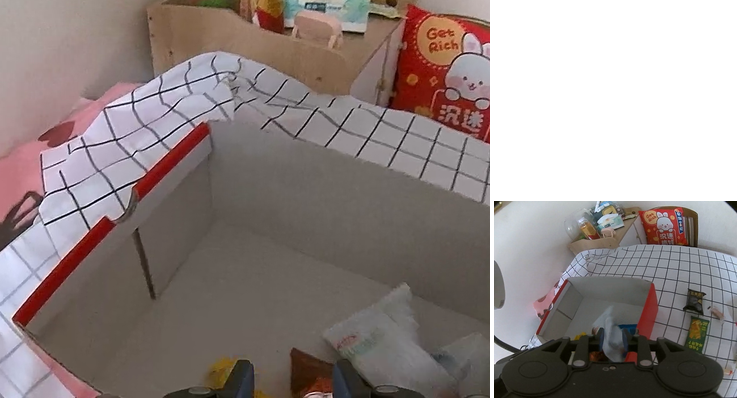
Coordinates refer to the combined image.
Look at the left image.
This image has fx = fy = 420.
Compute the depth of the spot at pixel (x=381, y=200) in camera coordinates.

About 297 mm.

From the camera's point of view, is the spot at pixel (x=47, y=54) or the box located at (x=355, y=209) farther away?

It would be the spot at pixel (x=47, y=54).

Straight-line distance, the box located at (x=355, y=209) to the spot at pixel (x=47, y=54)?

Looks like 456 mm.

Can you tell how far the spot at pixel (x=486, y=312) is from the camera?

About 296 mm from the camera.

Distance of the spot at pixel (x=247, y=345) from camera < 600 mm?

yes

